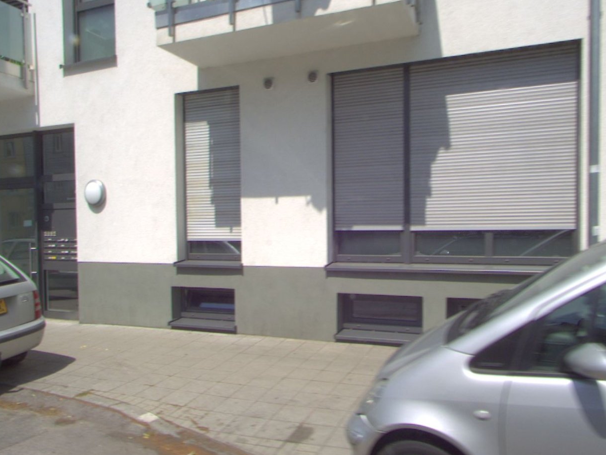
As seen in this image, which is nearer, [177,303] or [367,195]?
[367,195]

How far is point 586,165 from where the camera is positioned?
16.7 ft

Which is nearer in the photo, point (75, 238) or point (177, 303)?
point (177, 303)

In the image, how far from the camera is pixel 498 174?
560 cm

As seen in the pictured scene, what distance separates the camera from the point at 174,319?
725 centimetres

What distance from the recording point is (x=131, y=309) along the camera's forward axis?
753 cm

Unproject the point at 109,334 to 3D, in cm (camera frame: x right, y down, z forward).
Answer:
(-280, 151, 720)

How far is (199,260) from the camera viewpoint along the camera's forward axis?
727cm

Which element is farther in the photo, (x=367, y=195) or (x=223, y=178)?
(x=223, y=178)

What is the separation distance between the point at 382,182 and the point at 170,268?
11.0ft

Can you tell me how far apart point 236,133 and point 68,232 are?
352 centimetres

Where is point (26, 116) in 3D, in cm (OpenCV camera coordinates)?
(-464, -178, 845)

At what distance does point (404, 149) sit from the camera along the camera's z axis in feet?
19.9

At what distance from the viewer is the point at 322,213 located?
6.29m

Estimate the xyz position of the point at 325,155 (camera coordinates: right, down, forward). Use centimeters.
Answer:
(29, -89, 627)

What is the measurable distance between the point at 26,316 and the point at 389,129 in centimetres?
459

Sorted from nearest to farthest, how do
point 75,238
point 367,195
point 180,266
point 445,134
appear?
1. point 445,134
2. point 367,195
3. point 180,266
4. point 75,238

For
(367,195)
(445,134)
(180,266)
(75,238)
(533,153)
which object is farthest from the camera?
(75,238)

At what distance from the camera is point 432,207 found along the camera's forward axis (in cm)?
589

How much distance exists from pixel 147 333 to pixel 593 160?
19.8ft

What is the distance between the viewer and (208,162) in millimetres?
7185

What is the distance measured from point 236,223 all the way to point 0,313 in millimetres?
3017

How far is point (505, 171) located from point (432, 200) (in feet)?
2.88
